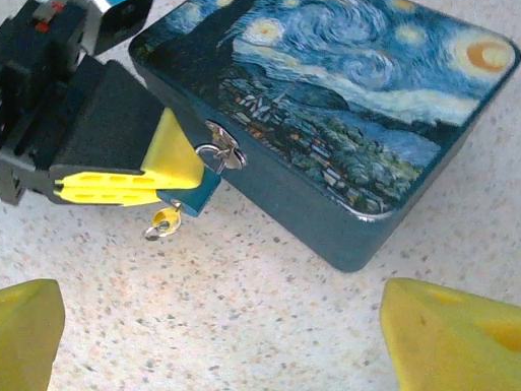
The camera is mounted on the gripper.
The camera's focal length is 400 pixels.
Before grasping the starry-night box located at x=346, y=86, what lateral and vertical alignment move is needed?
Adjust 0.063 metres to the right and 0.014 metres up.
How much approach distance remains between the fingertips and the small key?
Close to 0.093 metres.
tcp to the small blue padlock along the approach axis, how far
Around 0.102 metres to go.
Which direction and how far sideways to align the fingertips with the small blue padlock?
Just about 0.007 metres to the left.
What's the forward offset of the starry-night box from the fingertips along the tool axis?
About 0.121 metres.
Align with the small key: left or right?
Left, as far as I can tell.
